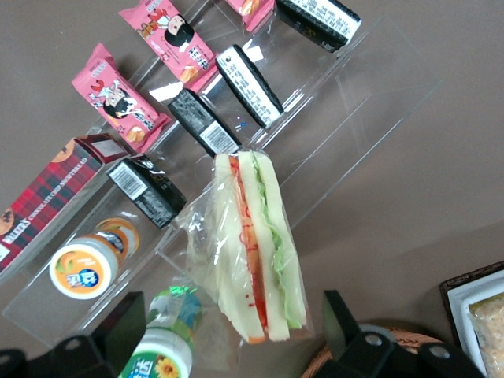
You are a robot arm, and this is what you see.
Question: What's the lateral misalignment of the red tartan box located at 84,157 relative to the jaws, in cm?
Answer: 16.5cm left

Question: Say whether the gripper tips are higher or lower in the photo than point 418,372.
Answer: higher

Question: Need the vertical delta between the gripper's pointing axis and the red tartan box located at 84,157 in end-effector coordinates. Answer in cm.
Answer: 6.5cm up

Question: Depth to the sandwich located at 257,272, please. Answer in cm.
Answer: 20.9cm

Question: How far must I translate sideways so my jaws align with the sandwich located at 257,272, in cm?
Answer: 1.1cm right

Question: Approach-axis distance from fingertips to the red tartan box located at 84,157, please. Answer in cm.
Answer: 16.1cm

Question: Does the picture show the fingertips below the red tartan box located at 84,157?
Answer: yes

